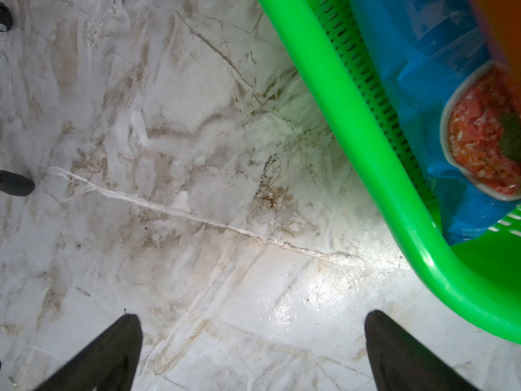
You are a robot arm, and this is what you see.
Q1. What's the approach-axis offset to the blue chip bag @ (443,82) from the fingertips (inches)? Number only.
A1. 2.5

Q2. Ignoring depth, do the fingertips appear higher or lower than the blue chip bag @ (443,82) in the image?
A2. lower

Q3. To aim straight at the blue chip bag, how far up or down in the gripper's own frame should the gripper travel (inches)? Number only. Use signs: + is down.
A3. -3.2

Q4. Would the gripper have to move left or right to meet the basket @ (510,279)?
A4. right

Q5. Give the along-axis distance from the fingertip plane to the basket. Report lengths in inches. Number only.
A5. 0.8

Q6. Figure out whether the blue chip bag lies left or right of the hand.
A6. right

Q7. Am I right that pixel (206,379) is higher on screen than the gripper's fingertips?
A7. no

